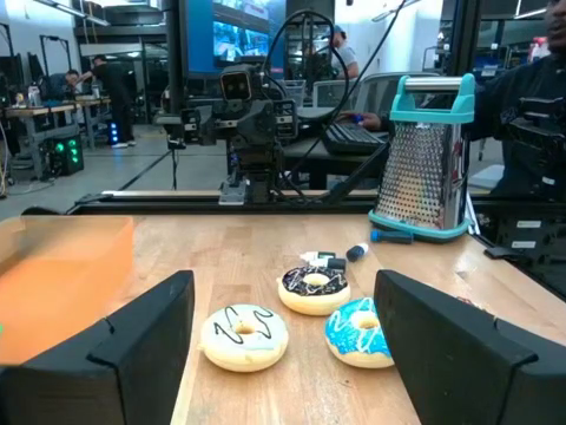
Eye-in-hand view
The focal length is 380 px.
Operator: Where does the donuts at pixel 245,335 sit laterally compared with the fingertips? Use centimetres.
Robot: Left: 1.3 cm
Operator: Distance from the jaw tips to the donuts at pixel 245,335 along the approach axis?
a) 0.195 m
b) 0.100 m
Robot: a) 0.195 m
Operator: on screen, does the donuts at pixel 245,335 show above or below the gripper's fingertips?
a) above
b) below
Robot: b) below
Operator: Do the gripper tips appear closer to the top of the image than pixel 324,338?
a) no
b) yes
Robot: b) yes
